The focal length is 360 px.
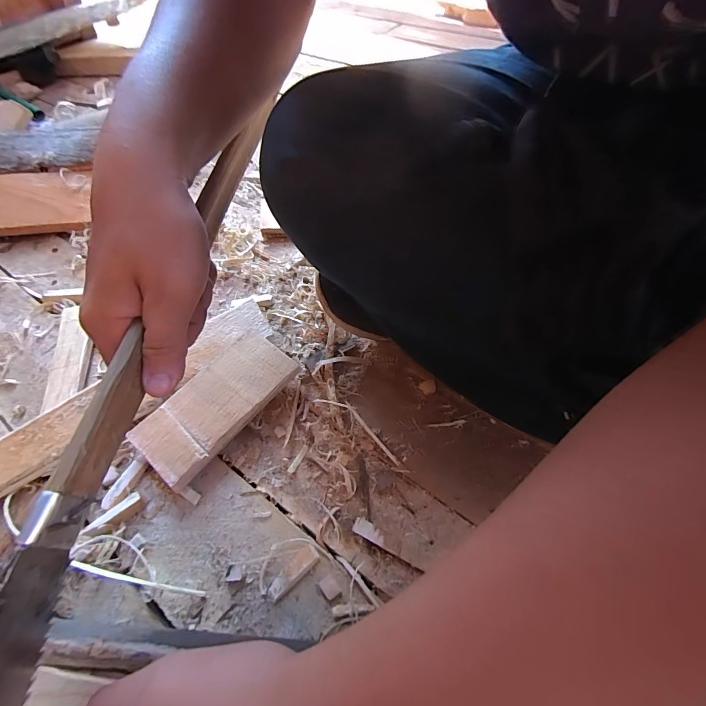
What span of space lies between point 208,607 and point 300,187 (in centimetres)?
28.6

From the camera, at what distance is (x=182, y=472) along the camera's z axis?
260mm

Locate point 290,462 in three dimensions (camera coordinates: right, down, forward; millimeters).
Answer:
(-49, 86, 281)

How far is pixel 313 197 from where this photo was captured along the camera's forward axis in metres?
0.25

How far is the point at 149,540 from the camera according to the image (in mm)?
253

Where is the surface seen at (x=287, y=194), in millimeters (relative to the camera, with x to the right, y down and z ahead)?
(-46, -113, 255)

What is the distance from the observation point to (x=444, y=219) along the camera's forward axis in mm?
223

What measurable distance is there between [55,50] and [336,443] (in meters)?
1.00

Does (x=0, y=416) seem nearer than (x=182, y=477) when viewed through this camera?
No

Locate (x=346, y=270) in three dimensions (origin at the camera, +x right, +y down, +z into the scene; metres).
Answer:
(-0.004, -0.060, 0.259)

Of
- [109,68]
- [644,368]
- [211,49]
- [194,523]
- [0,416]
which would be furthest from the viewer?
[109,68]

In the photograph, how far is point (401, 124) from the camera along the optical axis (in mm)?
222

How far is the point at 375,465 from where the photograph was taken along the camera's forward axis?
0.907 ft

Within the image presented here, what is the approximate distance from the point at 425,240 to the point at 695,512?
0.19 m

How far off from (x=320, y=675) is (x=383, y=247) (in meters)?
0.23

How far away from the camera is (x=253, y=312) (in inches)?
13.38

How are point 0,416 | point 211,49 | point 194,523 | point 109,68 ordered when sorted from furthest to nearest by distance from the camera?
point 109,68, point 0,416, point 194,523, point 211,49

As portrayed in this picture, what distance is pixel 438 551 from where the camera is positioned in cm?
24.1

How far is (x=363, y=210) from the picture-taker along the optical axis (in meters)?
0.25

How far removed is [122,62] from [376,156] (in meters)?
0.91

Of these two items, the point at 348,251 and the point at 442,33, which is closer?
the point at 348,251

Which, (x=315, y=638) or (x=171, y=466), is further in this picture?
(x=171, y=466)

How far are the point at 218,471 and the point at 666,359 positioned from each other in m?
0.28
